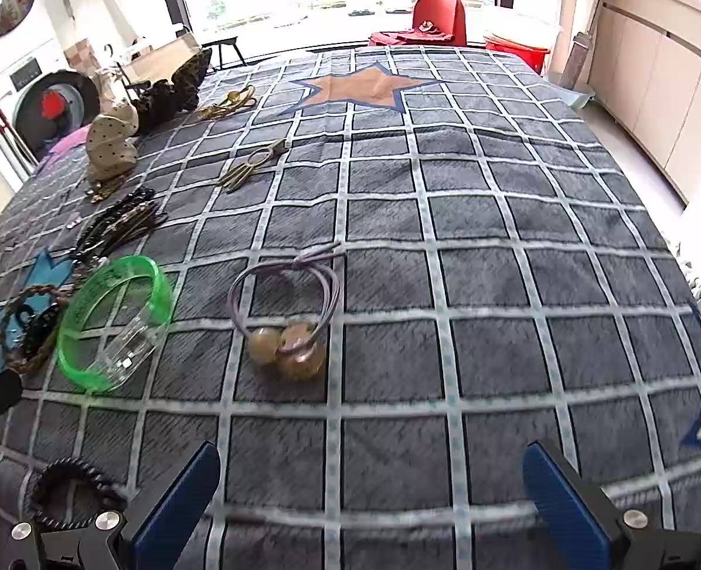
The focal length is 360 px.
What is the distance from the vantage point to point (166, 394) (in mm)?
136

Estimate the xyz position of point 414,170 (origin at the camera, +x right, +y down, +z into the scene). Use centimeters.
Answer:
(3.7, -7.0, 20.9)

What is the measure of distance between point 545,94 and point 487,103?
82 mm

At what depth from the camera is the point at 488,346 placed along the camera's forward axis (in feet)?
0.434

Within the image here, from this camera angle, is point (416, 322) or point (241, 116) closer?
point (416, 322)

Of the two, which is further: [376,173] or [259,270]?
[376,173]

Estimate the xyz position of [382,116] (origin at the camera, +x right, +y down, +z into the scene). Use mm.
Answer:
(23, -131, 258)

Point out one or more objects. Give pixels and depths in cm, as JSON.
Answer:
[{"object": "checked cloth", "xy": [497, 291], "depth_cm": 14.8}]

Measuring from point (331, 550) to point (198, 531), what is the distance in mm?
50

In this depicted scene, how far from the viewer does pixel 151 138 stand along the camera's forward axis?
317 mm

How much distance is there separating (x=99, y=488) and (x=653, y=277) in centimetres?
28.6

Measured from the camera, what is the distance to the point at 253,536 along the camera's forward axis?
0.098 m

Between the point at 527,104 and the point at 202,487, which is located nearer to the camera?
the point at 202,487

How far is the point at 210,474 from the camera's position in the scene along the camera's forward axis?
9.6 cm

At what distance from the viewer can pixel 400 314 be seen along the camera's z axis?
147mm

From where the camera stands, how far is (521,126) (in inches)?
9.53

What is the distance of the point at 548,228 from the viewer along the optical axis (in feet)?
0.555

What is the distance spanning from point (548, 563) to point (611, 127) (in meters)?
1.957
